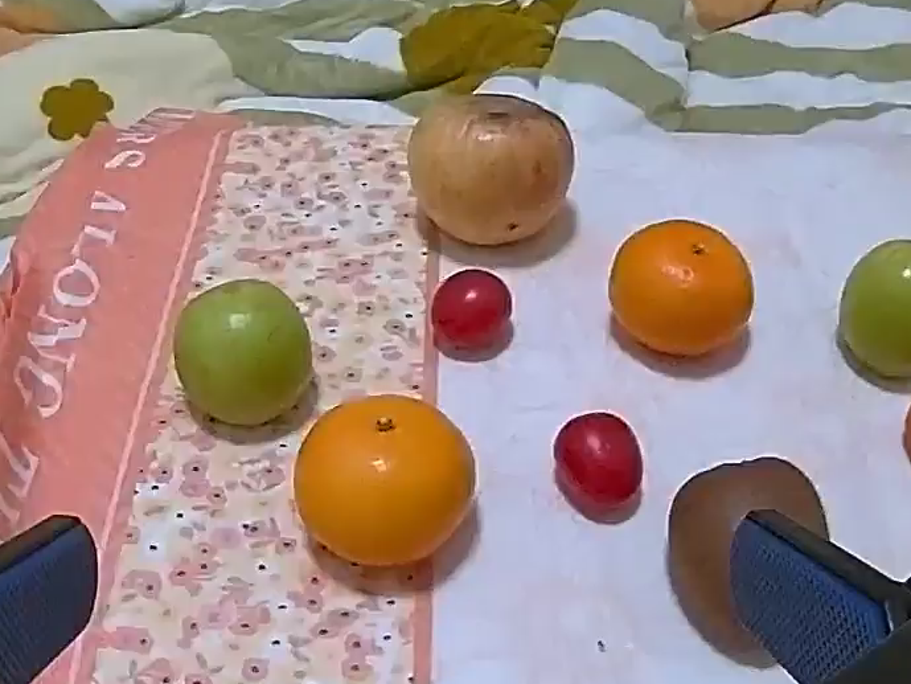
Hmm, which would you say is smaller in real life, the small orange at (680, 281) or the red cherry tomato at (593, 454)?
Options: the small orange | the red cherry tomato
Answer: the red cherry tomato
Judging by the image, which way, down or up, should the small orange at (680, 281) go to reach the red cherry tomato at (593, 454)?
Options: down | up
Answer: down
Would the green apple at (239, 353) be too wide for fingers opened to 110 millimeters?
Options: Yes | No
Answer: No
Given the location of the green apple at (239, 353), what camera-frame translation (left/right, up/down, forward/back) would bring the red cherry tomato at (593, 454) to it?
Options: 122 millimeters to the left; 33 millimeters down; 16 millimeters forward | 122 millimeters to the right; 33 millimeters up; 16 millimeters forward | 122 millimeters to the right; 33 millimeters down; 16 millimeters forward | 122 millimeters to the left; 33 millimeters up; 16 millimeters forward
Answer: 122 millimeters to the left; 33 millimeters up; 16 millimeters forward
